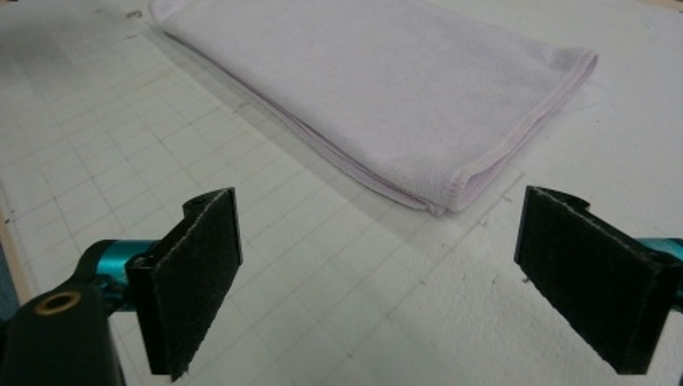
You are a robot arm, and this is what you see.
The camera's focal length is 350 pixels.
Q1. What's the distance to the point at (677, 232) from the camera position?
A1. approx. 17 centimetres

Q2. how far is it the point at (44, 132) to the point at (505, 121)
A2. approx. 33 centimetres

Q3. how far is it the point at (364, 129) to the point at (466, 201)
A3. approx. 8 centimetres

Q4. How far away does the point at (44, 132) sit from the point where this was shot?
A4. approx. 26 centimetres

